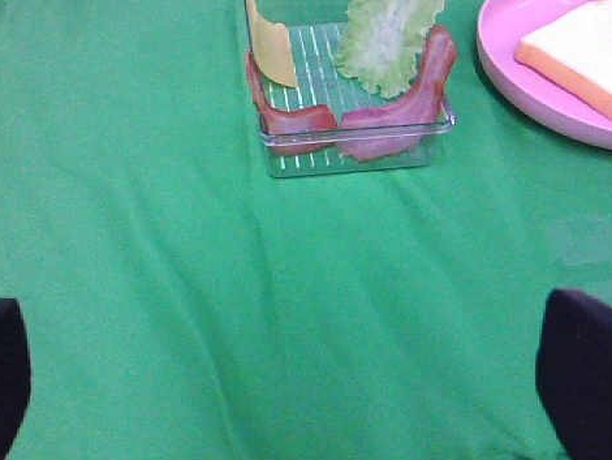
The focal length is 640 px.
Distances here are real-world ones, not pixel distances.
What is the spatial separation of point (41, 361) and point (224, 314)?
0.354ft

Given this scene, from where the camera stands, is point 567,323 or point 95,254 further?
point 95,254

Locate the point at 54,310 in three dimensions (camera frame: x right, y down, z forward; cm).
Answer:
(-15.3, 4.9, 39.4)

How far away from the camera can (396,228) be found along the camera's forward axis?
1.450ft

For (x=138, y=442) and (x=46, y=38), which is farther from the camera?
(x=46, y=38)

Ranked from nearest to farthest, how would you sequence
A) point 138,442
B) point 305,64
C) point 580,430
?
point 580,430
point 138,442
point 305,64

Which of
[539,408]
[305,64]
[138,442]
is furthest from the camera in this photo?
[305,64]

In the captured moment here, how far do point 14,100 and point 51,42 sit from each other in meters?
0.073

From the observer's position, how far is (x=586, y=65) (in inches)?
19.82

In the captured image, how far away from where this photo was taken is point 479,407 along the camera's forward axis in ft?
1.235

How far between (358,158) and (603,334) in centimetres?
36.4

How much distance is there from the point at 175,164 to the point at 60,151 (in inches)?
3.37

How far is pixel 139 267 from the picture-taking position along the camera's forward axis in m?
0.414

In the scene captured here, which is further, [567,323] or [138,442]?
[138,442]

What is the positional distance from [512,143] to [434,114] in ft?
0.254

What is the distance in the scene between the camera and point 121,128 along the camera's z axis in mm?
482

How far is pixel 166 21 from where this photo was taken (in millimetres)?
556

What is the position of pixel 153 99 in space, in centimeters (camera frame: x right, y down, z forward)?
(-12.2, -10.3, 50.0)

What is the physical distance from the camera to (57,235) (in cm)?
42.5

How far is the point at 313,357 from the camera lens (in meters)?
0.387

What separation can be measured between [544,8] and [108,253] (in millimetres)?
434

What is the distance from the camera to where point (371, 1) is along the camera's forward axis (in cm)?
52.6

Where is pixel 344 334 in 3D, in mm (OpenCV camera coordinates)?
(23, 62, 396)
